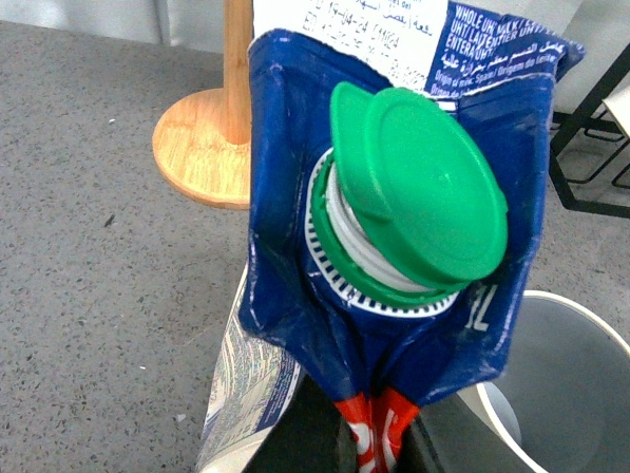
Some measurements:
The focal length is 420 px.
So how far away from us is the green cap located at (x=418, y=193) in this picture? Answer in centimeters. Round it. Digits only. Answer: 6
Please give distance of the green cap located at (x=418, y=193) from the cup located at (x=571, y=405). Answer in centimeters. Round it. Digits only. Answer: 20
which one closer to camera, the spot at (x=346, y=8) or the cup located at (x=571, y=405)? Answer: spot at (x=346, y=8)
What distance separates the spot at (x=350, y=273) from the spot at (x=285, y=250)? Answer in centimeters. Round it. Digits only. Answer: 1
What distance separates the spot at (x=510, y=147) from the camera? Answer in centimeters. Round it. Digits only. Answer: 7
In this picture, how far from the camera is the spot at (x=278, y=64)? Answer in centimeters. Round it. Digits only. Answer: 7
Which is the more distant of the spot at (x=20, y=82) and the spot at (x=383, y=59)? Answer: spot at (x=20, y=82)
